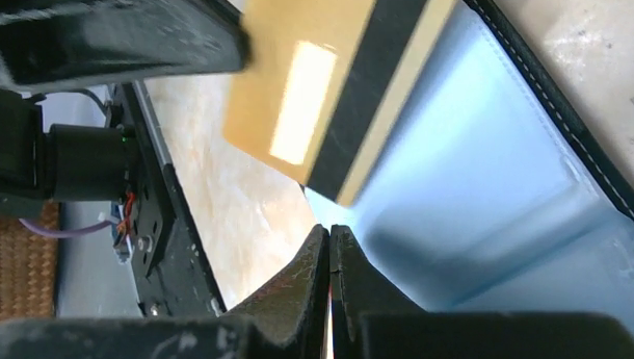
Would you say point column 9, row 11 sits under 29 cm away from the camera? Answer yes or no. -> yes
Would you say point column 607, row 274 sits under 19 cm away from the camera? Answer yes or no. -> yes
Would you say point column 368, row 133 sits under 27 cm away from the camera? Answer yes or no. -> yes
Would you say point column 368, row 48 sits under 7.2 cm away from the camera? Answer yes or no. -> no
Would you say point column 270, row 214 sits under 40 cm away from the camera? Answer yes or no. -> yes
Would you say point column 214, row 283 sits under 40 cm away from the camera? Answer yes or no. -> yes
